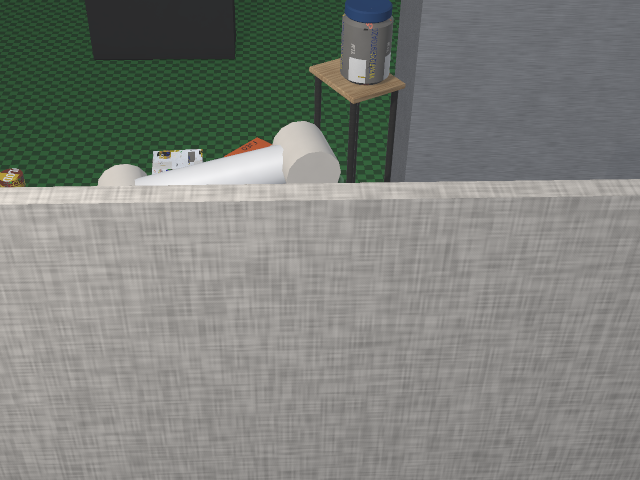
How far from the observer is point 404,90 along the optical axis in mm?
2315

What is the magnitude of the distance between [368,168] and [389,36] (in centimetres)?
171.0

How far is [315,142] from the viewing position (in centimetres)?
94.7

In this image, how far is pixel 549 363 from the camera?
0.69 m

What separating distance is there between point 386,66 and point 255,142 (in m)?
0.23

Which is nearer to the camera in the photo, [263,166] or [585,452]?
[585,452]

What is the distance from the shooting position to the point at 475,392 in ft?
2.31

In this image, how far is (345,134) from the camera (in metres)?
2.94

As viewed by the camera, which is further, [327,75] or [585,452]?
[327,75]

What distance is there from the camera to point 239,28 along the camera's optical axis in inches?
141.72

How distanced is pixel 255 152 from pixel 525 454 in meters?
0.44

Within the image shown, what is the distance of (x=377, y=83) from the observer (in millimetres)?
1106

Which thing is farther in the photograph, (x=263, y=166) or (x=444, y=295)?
(x=263, y=166)

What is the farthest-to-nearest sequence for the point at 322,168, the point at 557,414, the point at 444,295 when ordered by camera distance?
1. the point at 322,168
2. the point at 557,414
3. the point at 444,295

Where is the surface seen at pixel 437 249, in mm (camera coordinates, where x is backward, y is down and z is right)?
(-605, 7, 84)

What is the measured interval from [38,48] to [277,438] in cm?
304.7

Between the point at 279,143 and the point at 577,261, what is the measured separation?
44.2cm

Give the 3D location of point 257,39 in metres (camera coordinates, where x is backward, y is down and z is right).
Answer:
(-3.519, -0.832, -0.259)

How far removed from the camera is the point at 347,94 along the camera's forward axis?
3.552 feet

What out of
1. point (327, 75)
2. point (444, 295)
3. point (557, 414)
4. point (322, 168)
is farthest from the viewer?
point (327, 75)

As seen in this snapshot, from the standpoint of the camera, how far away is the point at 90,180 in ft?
8.82

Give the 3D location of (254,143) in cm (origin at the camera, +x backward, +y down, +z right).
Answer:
(-122.0, -13.9, -9.4)

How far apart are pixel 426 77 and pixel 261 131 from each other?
930 millimetres
